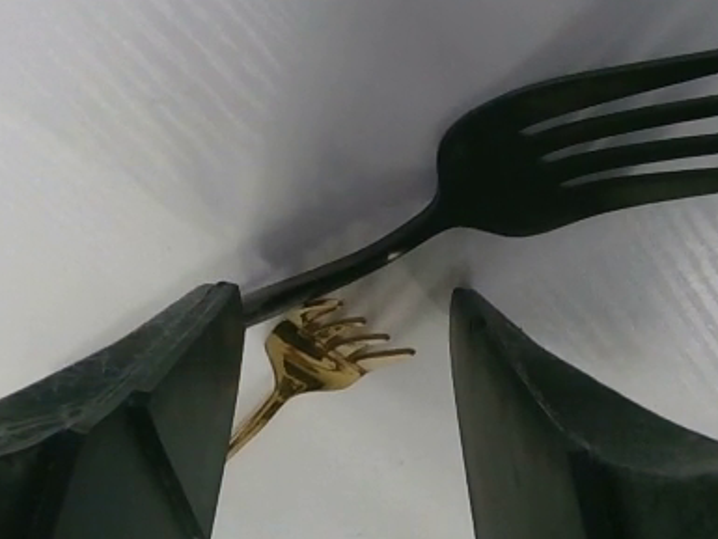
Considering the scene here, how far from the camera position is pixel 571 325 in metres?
0.146

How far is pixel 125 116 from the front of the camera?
14.5cm

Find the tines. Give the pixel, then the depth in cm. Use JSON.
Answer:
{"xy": [321, 351], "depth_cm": 17.4}

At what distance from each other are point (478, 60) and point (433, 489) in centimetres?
13.1

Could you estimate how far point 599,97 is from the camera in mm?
108

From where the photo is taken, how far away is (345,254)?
5.97 inches

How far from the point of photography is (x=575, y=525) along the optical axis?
5.8cm

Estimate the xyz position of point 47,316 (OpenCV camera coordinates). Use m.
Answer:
(-0.088, 0.013, 0.207)

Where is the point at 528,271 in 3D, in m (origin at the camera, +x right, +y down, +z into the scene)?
(0.032, 0.000, 0.140)

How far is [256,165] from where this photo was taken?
0.468 feet

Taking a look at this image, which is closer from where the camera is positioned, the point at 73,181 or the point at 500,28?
the point at 500,28

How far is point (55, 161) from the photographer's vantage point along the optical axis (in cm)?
16.1

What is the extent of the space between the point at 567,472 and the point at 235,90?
0.095 meters

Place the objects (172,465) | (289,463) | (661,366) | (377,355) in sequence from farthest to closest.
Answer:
(289,463), (377,355), (661,366), (172,465)

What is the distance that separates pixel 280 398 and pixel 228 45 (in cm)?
10.1

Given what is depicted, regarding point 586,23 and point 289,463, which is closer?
point 586,23

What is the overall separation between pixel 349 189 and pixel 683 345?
2.78 inches

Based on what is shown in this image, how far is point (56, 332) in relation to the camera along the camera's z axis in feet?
0.692
